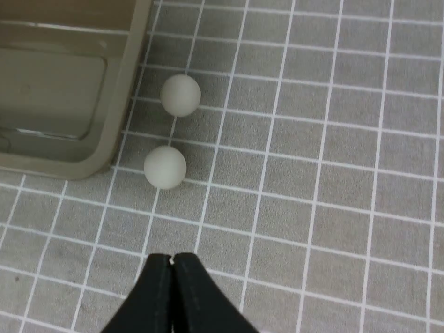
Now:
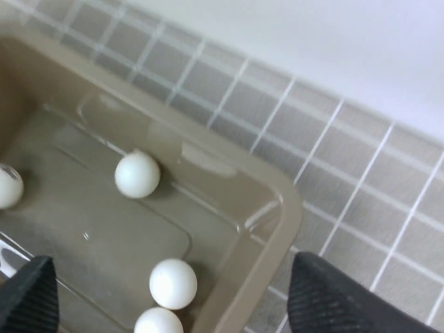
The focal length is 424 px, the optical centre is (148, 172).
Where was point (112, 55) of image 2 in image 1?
out of view
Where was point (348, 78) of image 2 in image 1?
out of view
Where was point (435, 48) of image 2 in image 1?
out of view
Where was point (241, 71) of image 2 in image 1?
out of view
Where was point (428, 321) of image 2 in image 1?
on the gripper
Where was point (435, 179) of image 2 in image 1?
out of view
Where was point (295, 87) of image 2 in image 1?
out of view
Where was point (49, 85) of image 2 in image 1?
out of view
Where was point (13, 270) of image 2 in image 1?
out of view
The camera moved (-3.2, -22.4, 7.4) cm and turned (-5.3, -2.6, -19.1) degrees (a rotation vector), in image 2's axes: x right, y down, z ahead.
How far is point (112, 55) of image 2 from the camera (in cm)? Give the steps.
Same point in image 1: out of view, so can't triangulate
Depth ≈ 44.4 cm
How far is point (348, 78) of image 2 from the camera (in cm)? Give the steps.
Same point in image 1: out of view, so can't triangulate
Depth ≈ 38.8 cm
